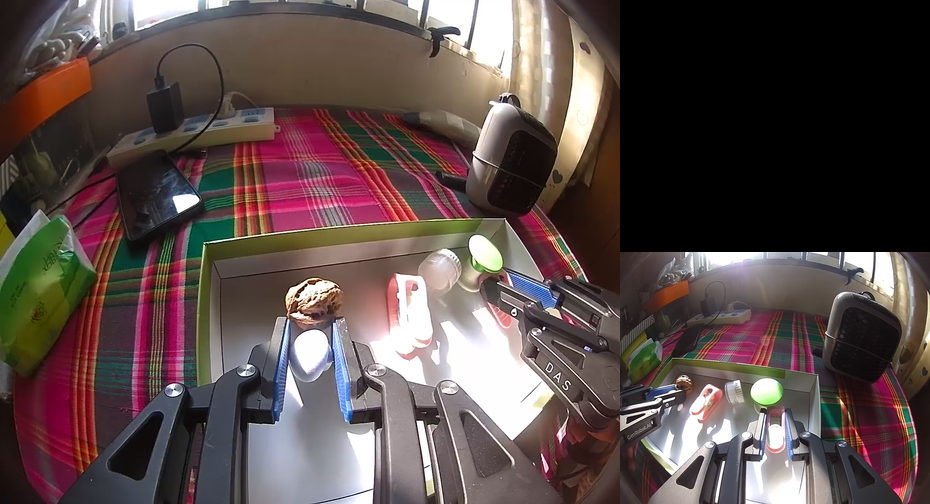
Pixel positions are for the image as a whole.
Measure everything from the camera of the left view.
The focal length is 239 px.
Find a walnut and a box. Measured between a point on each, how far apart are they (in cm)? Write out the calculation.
Walnut: pixel (314, 298), depth: about 11.6 cm
Box: pixel (205, 294), depth: about 11.0 cm
Gap in the image plane: about 5.4 cm
Depth gap = 11.6 - 11.0 = 0.6 cm
Total distance = sqrt(gap in the image plane^2 + depth gap^2) = sqrt(5.4^2 + 0.6^2) = 5.4 cm
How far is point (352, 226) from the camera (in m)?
0.136
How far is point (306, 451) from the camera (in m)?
0.092
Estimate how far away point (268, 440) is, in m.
0.094
